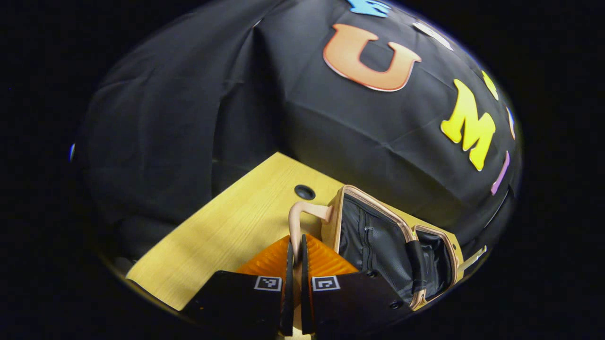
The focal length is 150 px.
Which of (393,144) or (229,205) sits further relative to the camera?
(393,144)

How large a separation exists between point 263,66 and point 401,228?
0.565m

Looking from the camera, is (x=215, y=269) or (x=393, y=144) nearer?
(x=215, y=269)

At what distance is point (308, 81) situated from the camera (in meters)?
0.322

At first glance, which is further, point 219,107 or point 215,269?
point 219,107

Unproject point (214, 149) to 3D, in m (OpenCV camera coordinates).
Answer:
(-0.287, -0.084, 0.429)

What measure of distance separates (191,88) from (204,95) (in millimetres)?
50

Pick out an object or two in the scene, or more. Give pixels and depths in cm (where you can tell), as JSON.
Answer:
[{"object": "suitcase", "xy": [377, 235]}, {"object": "table", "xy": [222, 231], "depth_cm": 15.2}]

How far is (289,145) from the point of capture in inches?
16.04

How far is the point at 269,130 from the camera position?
0.400 m

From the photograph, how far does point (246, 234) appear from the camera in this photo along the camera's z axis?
0.165 m

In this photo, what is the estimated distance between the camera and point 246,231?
0.169m

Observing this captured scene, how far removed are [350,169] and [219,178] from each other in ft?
1.451

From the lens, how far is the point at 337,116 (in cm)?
34.6

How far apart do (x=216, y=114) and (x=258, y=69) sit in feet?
0.610

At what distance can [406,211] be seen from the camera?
41.9cm

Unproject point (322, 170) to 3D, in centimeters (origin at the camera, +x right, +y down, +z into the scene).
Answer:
(5.8, -0.3, 41.7)

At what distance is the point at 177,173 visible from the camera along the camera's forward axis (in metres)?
0.323
